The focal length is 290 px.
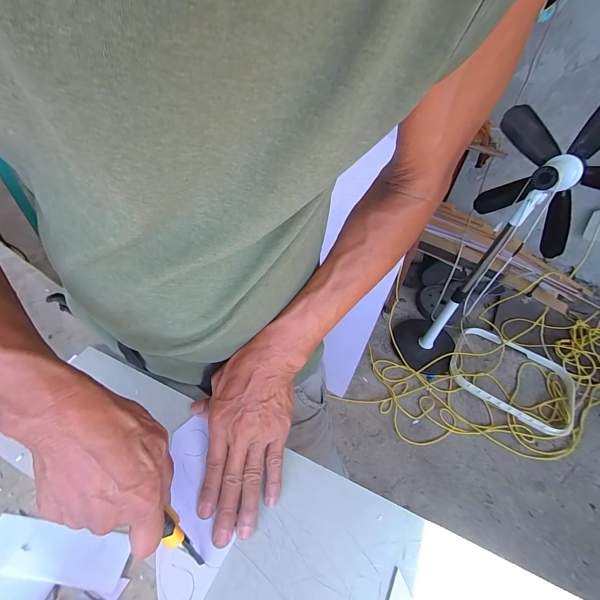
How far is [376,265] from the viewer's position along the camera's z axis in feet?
0.97

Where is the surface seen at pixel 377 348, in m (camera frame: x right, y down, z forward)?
(0.347, 0.218, 1.313)

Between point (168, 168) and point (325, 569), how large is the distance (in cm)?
34.1

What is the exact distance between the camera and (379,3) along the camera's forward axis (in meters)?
0.12

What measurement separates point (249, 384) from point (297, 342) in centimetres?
6.4

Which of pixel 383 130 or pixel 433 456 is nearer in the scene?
pixel 383 130

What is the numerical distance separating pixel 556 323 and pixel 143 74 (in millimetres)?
1801

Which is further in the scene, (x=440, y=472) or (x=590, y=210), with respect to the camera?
(x=590, y=210)

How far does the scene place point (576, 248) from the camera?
45.62 inches

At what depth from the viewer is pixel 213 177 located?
7.01 inches

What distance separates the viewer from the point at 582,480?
1.03m

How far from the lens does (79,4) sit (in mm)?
110

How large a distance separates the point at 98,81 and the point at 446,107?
20.5 cm

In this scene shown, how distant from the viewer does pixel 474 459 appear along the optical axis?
3.403ft

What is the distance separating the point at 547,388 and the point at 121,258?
156.5 centimetres

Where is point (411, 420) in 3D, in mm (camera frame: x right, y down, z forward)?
(420, 451, 1096)

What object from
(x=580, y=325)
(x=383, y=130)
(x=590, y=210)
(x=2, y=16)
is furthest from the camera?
(x=580, y=325)

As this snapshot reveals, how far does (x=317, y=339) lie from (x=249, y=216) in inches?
6.30

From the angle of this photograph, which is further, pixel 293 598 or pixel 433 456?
pixel 433 456

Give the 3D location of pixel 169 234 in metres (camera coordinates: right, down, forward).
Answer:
(-0.093, -0.046, 0.207)

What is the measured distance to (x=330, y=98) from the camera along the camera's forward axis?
145 millimetres

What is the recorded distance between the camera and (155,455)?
0.23m

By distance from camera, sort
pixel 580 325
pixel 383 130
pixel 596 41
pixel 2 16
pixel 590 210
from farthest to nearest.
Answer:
pixel 580 325 → pixel 590 210 → pixel 596 41 → pixel 383 130 → pixel 2 16
